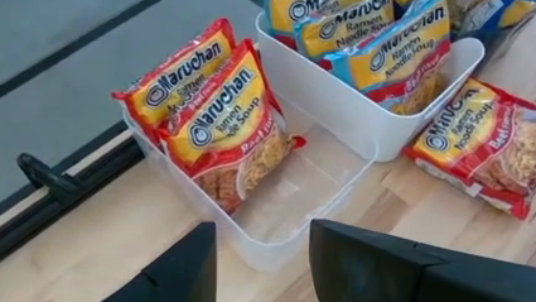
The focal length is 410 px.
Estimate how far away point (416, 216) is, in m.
0.381
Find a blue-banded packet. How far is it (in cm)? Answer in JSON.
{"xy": [291, 0], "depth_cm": 40.6}
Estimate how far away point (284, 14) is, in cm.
40.9
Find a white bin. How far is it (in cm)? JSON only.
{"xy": [348, 114], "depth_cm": 38.7}
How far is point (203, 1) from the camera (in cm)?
187.6
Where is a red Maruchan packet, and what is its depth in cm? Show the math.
Position in the image: (227, 140)
Edges: (200, 89), (277, 166)
Span in pixels = sqrt((277 - 200)^2 + (166 - 89)^2) = 109 px
True span: about 10.2 cm
Depth = focal length * true span / span in pixels = 410 * 10.2 / 109 = 38.4 cm
